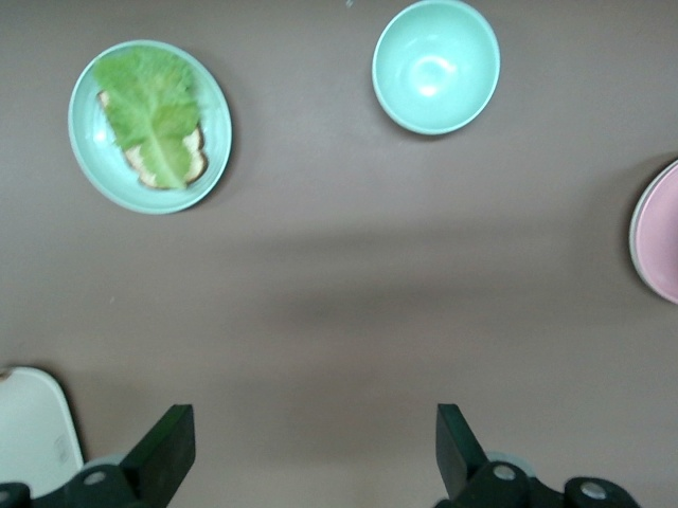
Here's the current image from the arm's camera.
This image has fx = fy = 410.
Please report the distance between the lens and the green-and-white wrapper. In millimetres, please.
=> No green-and-white wrapper in this image
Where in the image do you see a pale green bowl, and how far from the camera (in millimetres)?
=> (435,66), 469 millimetres
